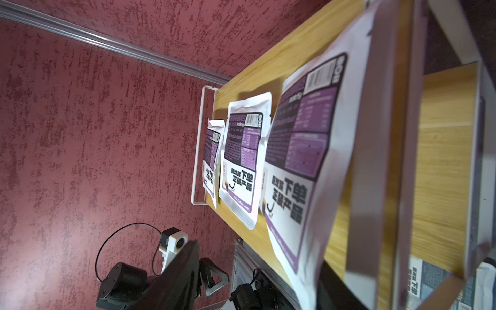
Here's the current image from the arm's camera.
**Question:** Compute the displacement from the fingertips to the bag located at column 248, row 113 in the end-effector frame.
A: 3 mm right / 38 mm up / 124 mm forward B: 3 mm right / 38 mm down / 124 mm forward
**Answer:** A: 3 mm right / 38 mm up / 124 mm forward

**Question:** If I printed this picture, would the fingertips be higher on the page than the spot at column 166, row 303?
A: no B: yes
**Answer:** B: yes

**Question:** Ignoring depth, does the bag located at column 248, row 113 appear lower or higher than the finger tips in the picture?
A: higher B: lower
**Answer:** A: higher

